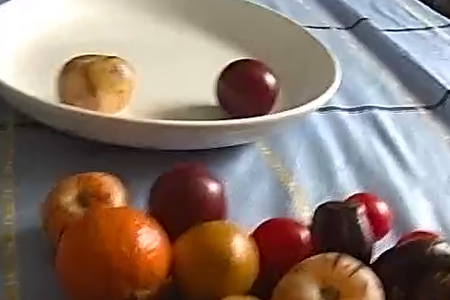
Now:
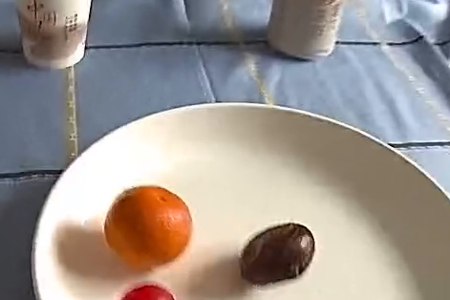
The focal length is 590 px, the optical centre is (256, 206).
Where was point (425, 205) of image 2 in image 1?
[285, 36]
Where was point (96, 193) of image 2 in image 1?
[23, 23]
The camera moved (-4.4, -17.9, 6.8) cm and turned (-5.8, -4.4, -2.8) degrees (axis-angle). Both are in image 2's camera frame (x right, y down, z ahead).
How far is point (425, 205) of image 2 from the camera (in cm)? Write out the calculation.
In image 1: (285, 36)
Lens distortion: too large to triangulate
Estimated depth ≈ 37.0 cm
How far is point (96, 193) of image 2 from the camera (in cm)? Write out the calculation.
In image 1: (23, 23)
Lens distortion: too large to triangulate
Estimated depth ≈ 33.2 cm
